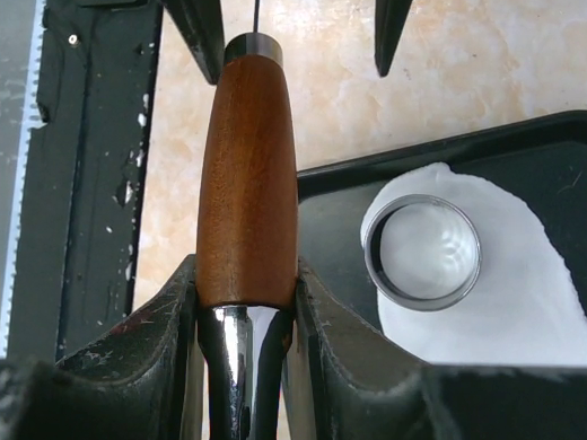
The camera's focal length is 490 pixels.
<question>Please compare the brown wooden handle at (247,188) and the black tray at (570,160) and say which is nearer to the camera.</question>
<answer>brown wooden handle</answer>
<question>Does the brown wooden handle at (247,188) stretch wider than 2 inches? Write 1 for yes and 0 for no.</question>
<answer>0</answer>
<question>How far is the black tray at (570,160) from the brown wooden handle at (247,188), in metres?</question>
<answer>0.275</answer>
